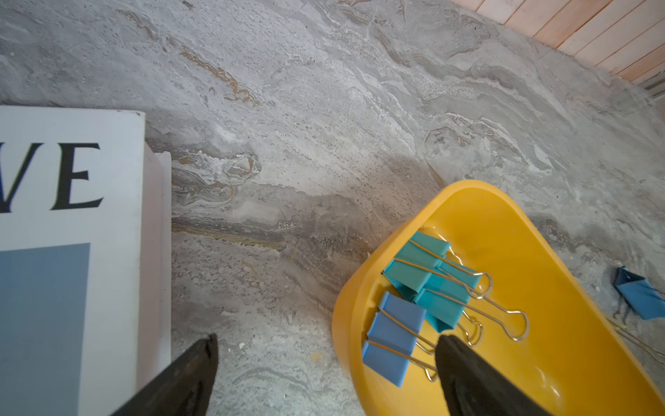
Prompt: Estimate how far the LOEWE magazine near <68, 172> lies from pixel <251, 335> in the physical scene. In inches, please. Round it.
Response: around 5 in

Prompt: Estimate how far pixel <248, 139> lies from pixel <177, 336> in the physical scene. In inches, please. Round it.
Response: around 5 in

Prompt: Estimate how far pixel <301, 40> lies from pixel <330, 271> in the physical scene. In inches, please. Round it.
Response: around 8 in

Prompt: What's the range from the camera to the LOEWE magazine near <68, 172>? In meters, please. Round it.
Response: around 0.11 m

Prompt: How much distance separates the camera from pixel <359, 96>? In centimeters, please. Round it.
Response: around 23 cm

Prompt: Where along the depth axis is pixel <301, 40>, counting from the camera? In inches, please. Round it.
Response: around 9 in

